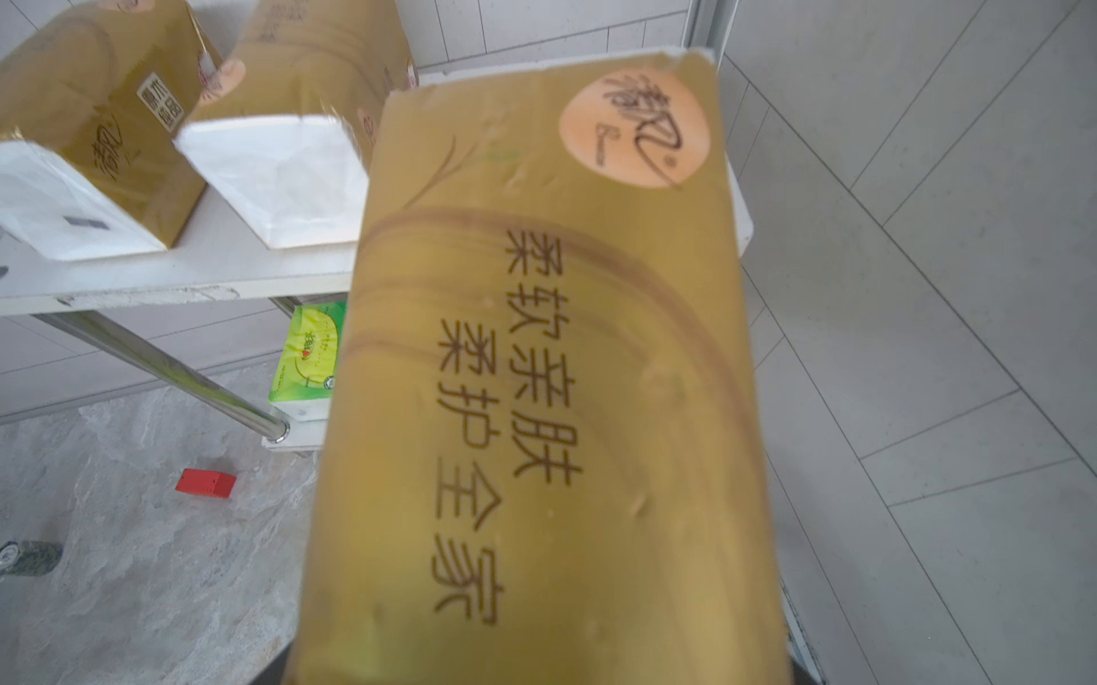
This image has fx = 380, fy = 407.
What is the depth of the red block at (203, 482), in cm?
50.2
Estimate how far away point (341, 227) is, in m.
0.227
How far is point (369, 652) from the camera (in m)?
0.051
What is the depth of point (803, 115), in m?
0.314
